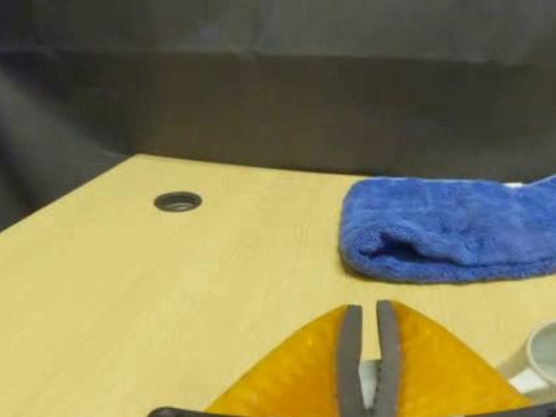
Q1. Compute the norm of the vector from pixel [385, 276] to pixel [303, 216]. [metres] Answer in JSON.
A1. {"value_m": 0.156}

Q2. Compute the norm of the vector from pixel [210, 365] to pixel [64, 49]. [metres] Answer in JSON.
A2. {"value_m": 0.577}

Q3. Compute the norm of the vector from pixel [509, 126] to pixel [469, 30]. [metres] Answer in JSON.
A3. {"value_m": 0.172}

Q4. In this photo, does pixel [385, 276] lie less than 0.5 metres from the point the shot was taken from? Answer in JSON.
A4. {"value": true}

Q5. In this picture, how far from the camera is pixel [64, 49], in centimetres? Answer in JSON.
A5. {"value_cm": 56.3}

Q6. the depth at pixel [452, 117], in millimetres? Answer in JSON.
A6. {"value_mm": 527}

